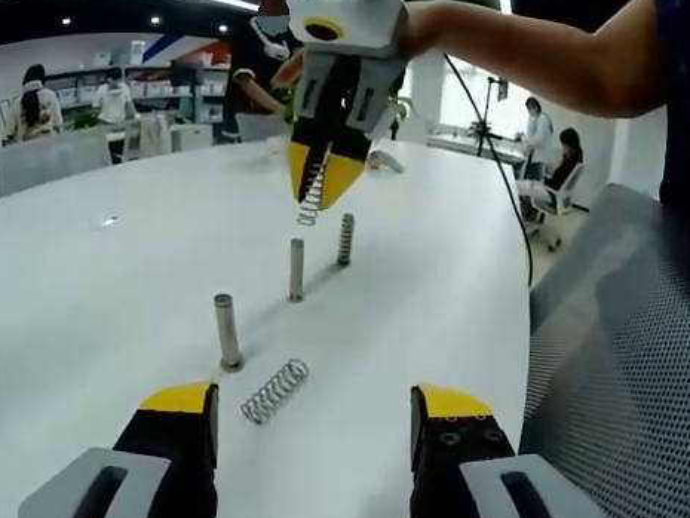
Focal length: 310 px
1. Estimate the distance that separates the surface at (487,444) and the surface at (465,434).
around 0.8 centimetres
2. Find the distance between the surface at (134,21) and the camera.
around 277.0 centimetres
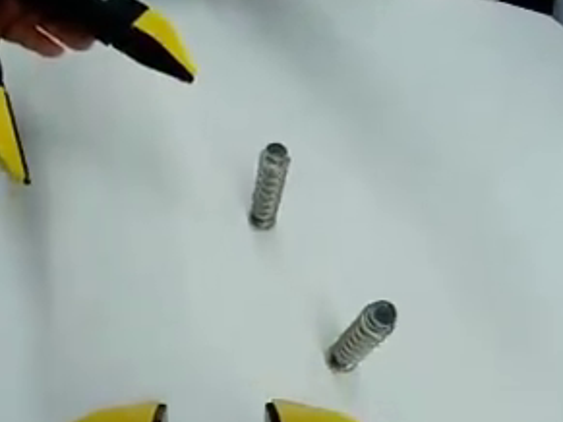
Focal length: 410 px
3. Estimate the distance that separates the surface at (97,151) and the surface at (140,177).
around 4.2 centimetres
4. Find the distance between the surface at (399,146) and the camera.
around 32.4 centimetres
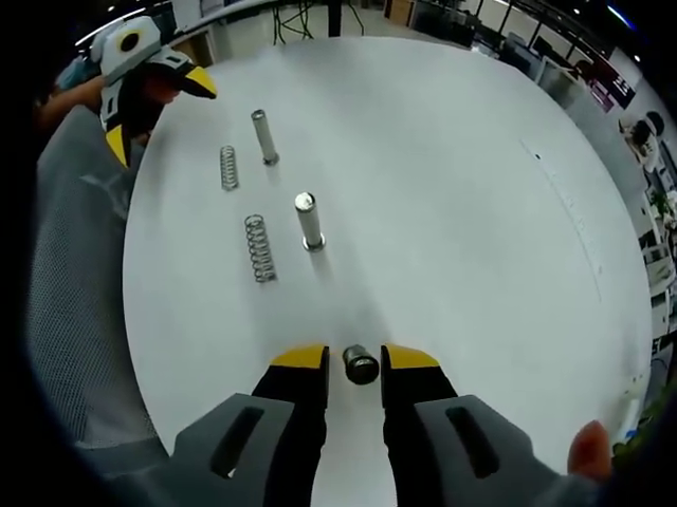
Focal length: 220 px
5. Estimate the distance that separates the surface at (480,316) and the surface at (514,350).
around 5.2 centimetres
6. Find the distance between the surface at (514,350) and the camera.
around 14.0 centimetres
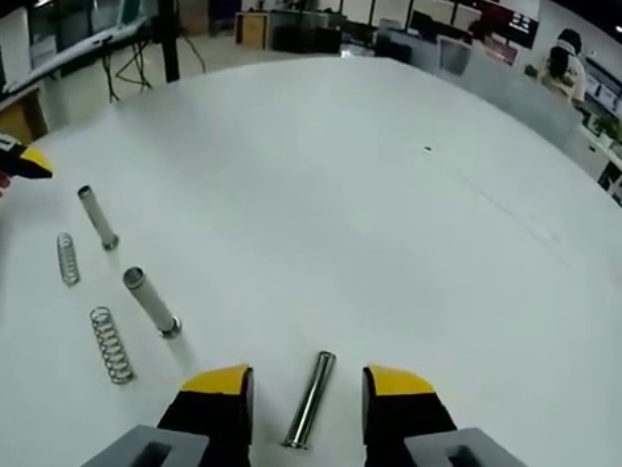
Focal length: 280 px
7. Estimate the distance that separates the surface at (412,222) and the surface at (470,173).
around 17.0 centimetres
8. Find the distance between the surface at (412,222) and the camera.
around 24.5 centimetres
